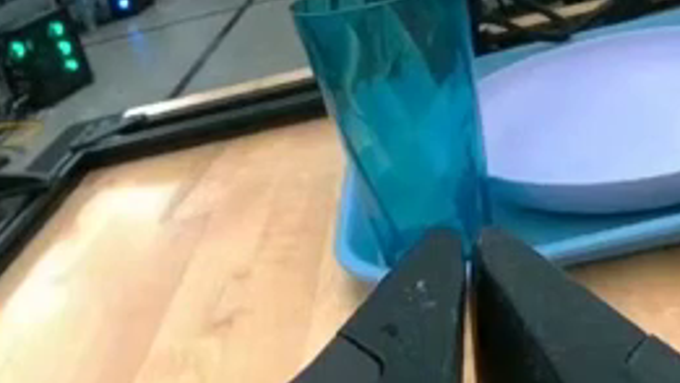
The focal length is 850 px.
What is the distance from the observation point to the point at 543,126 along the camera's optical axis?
582mm

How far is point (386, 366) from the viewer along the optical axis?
0.232 ft

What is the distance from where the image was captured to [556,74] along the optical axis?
0.625 m

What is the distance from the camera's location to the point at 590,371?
6.9 centimetres

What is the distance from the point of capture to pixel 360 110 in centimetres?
41.5

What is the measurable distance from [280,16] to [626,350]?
5062mm

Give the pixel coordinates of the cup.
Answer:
[397,110]

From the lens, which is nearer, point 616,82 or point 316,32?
point 316,32

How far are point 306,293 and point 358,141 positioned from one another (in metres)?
0.108

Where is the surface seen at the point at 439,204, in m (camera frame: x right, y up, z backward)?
(0.051, -0.006, -0.434)

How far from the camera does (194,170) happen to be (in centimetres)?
73.2

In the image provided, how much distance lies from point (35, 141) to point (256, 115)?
3753mm

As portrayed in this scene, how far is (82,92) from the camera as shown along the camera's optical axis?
4.921 meters

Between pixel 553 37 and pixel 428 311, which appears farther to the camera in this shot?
pixel 553 37

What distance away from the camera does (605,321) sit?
78 mm

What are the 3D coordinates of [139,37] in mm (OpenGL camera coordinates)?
(-1325, 1025, -5619)

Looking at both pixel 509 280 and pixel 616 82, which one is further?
pixel 616 82

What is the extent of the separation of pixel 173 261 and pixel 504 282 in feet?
1.665
